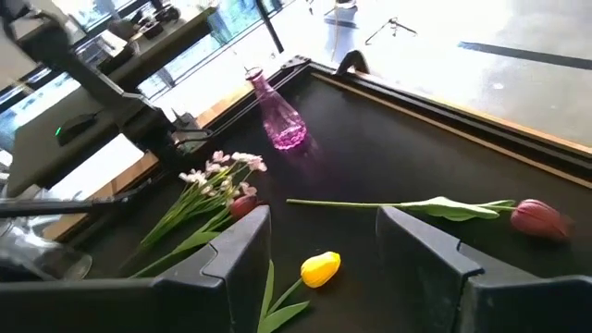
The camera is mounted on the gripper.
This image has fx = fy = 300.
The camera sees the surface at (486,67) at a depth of 1.7 meters.
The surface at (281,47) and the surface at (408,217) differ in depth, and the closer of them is the surface at (408,217).
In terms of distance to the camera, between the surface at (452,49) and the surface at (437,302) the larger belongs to the surface at (452,49).
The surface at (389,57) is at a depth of 2.2 meters.
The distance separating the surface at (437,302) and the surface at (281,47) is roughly 2.9 meters.
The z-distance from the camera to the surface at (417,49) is 2.1 meters.
